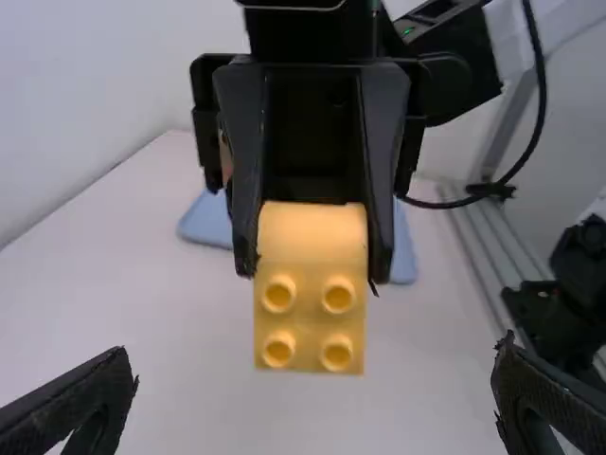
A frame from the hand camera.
How far are the yellow block at column 311, row 285 and the point at column 412, row 72 from each other (meters)?
Answer: 0.104 meters
the depth at the yellow block at column 311, row 285 (meters)?
Answer: 0.100 meters
Given the point at column 438, row 314 and the point at column 244, row 137, return the one farther from the camera.
Answer: The point at column 438, row 314
The point at column 259, row 165 is how far from the camera (meters)?
Answer: 0.107 meters
How far does the point at column 162, row 306 lie from the point of view of this shot (meters)?
Answer: 0.450 meters
